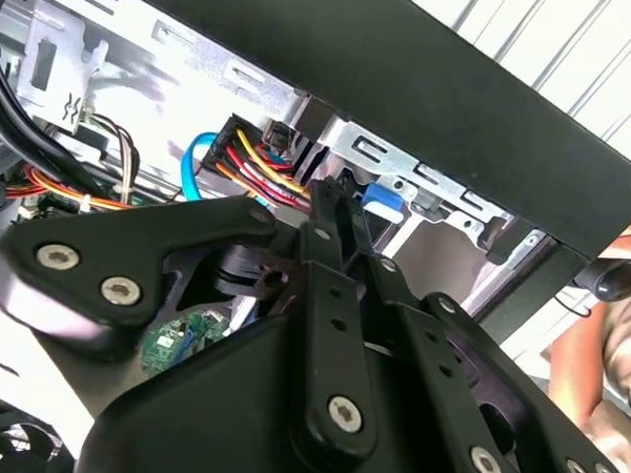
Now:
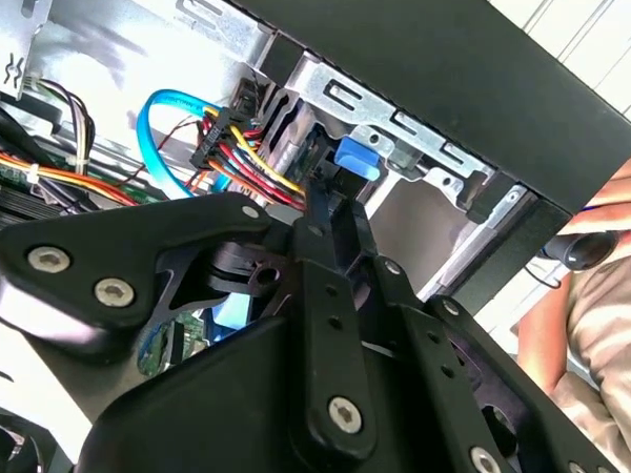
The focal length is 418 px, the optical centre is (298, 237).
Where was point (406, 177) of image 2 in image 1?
[428, 218]
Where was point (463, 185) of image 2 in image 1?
[483, 228]
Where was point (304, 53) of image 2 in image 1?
[334, 113]
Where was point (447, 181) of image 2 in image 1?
[468, 223]
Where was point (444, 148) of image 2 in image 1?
[464, 196]
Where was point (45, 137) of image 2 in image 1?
[94, 163]
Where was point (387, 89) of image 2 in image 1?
[411, 145]
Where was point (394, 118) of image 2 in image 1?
[417, 169]
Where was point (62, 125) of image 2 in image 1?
[109, 152]
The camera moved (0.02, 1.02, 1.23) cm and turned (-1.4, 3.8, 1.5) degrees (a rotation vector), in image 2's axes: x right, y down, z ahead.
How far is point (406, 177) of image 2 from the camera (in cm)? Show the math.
In image 1: (428, 218)
Lens distortion: small
With the camera's turn undone = (428, 218) rotated by (1.4, -3.8, -1.5) degrees = (398, 205)
Shift in y = 205 - 177 = 28 px
Pixels from centre = 205 - 237 = -32 px
Depth = (focal length * move down - pixels from centre * move ahead) / shift = (418 * 1.02 - (-32) * 1.23) / 28 = (426.36 - (-39.36)) / 28 = 465.72 / 28 = 16.6 cm
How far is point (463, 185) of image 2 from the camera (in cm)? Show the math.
In image 1: (483, 228)
Lens distortion: small
With the camera's turn undone = (483, 228) rotated by (1.4, -3.8, -1.5) degrees = (450, 214)
Shift in y = 214 - 185 = 29 px
Pixels from centre = 214 - 237 = -23 px
Depth = (focal length * move down - pixels from centre * move ahead) / shift = (418 * 1.02 - (-23) * 1.23) / 29 = (426.36 - (-28.29)) / 29 = 454.65 / 29 = 15.7 cm
